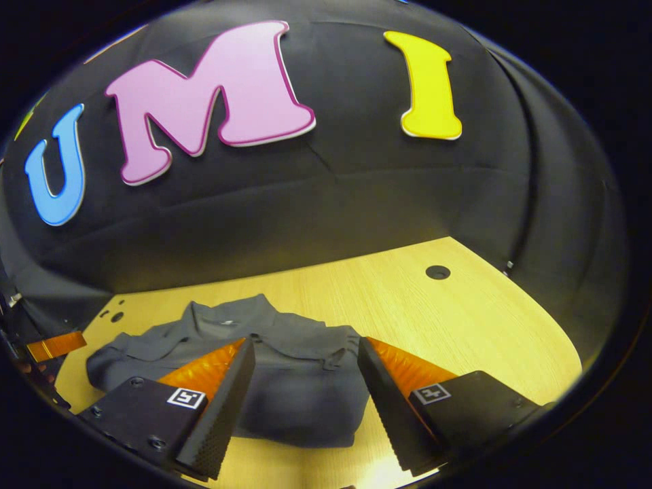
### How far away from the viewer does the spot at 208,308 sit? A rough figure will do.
0.39 metres

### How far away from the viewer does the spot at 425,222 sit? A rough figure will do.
0.50 metres

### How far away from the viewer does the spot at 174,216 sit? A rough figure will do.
0.35 metres

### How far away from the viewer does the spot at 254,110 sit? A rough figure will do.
0.26 metres

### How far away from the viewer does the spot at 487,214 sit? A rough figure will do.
0.48 metres

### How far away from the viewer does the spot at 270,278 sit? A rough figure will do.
0.49 metres

